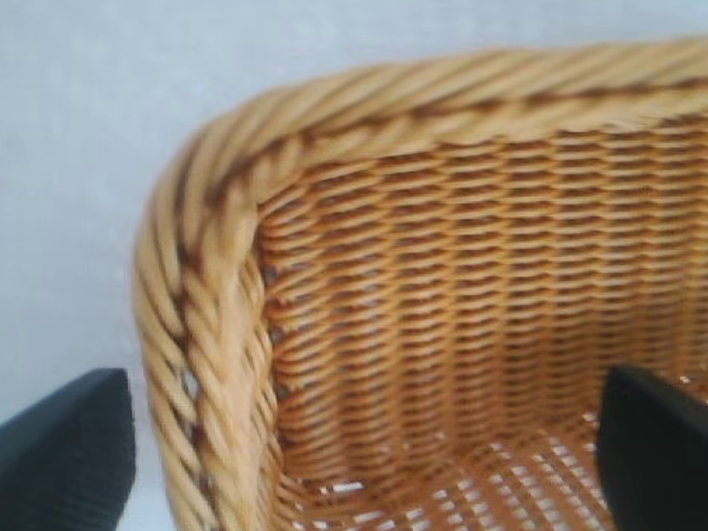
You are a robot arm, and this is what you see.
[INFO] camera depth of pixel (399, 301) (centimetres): 23.2
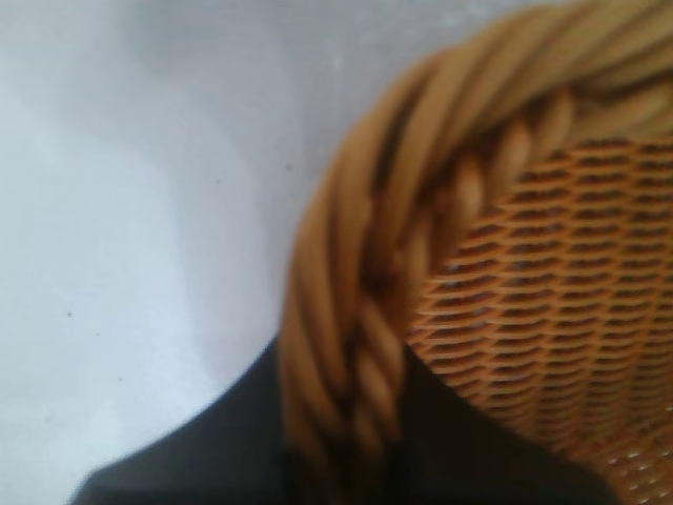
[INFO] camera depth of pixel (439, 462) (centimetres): 6.1
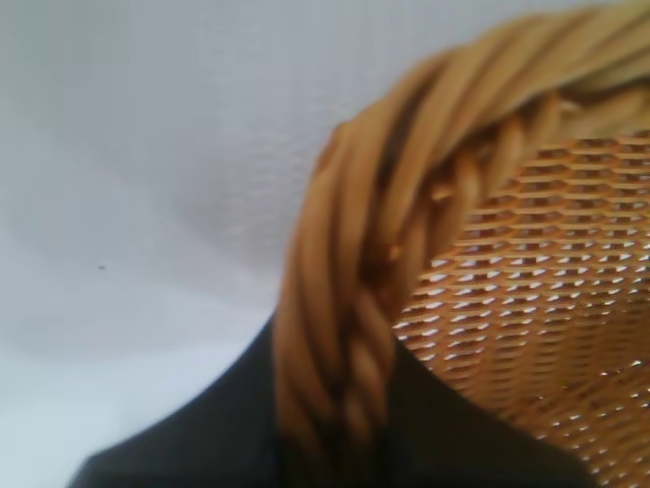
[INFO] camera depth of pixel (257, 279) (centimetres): 21.7
